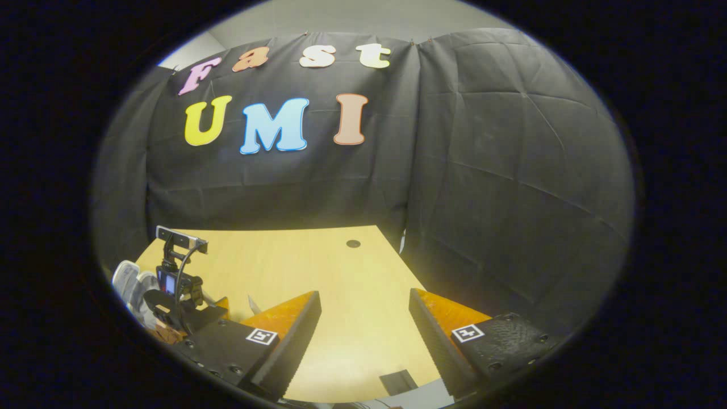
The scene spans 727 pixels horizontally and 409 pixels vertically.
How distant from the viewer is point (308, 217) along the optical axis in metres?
0.854

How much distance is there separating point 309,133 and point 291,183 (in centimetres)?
26.3

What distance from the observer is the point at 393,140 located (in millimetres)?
784

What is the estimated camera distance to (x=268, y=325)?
0.258 feet

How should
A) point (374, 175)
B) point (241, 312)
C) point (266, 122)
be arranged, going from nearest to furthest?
point (241, 312) → point (266, 122) → point (374, 175)

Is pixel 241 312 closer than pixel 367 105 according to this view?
Yes

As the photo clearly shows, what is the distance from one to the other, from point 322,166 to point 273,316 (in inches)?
30.40

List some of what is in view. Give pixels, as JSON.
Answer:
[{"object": "table", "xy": [318, 267]}, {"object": "suitcase", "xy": [126, 279]}]

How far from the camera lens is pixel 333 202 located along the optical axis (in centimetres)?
85.6

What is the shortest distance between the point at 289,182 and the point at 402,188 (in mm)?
543

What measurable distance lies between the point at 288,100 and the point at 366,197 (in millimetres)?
641

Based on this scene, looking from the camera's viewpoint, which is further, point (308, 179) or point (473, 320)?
point (308, 179)

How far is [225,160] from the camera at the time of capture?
0.633 meters

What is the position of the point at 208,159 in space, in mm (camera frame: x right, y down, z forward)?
(-689, -324, 601)

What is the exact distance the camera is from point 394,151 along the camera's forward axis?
0.812 m

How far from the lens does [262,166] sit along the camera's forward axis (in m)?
0.699

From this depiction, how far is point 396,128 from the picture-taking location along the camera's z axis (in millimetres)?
752

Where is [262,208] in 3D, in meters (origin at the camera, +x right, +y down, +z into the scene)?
(-0.439, -0.074, 0.772)
